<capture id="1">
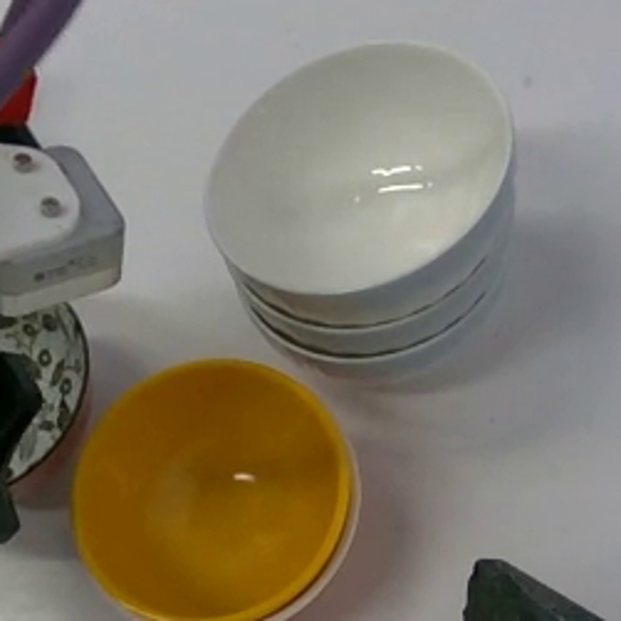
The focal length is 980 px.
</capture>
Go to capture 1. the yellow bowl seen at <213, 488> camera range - 41.9 centimeters.
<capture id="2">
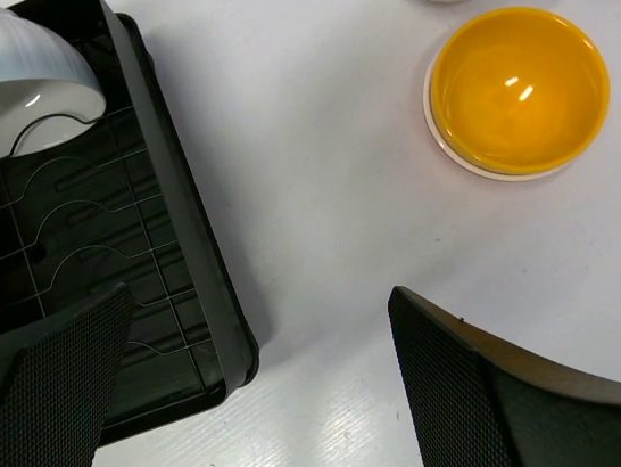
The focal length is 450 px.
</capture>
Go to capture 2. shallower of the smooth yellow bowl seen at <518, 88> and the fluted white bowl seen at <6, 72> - The fluted white bowl.
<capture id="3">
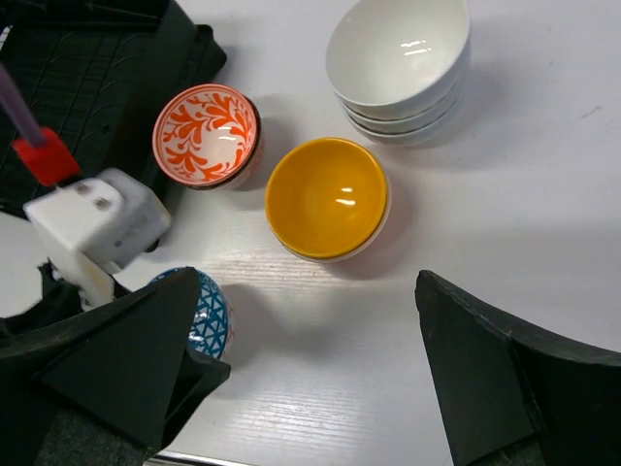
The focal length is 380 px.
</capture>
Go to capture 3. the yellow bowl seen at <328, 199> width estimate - 11.3 centimeters.
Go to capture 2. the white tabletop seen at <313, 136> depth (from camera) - 36.7 centimeters.
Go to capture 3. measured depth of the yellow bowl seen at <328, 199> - 37.6 centimeters.
